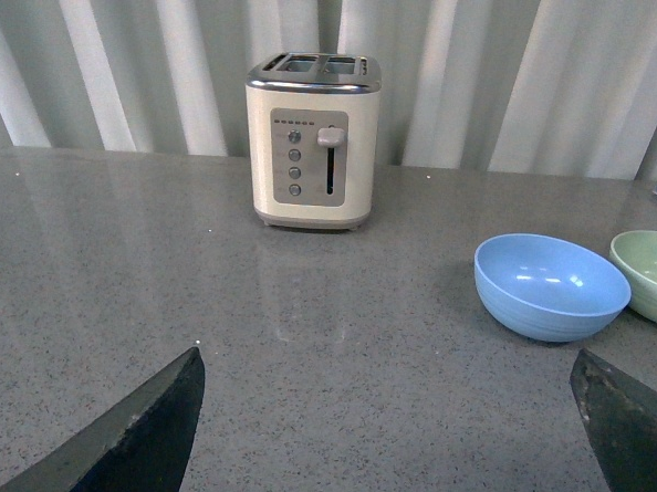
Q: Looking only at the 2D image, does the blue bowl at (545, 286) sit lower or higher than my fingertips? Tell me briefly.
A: In the 2D image, the blue bowl at (545, 286) appears higher than the fingertips.
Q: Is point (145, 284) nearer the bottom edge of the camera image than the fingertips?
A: No.
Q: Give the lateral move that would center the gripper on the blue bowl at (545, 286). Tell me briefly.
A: From here, 0.201 metres to the right.
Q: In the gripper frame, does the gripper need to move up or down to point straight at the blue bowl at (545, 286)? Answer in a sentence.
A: Move the gripper down.
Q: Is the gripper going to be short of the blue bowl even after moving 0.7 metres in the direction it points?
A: No.
